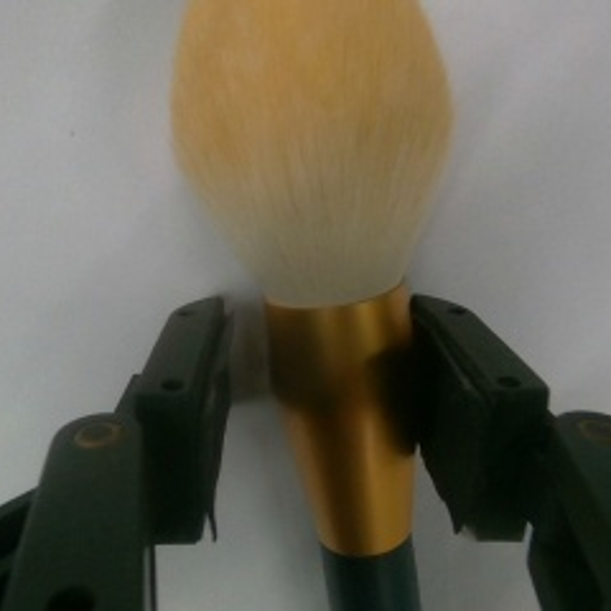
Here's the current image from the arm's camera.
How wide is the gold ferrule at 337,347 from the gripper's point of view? That'd be about 1.7 cm.
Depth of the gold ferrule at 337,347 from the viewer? The gold ferrule at 337,347 sits about 7.2 cm away.
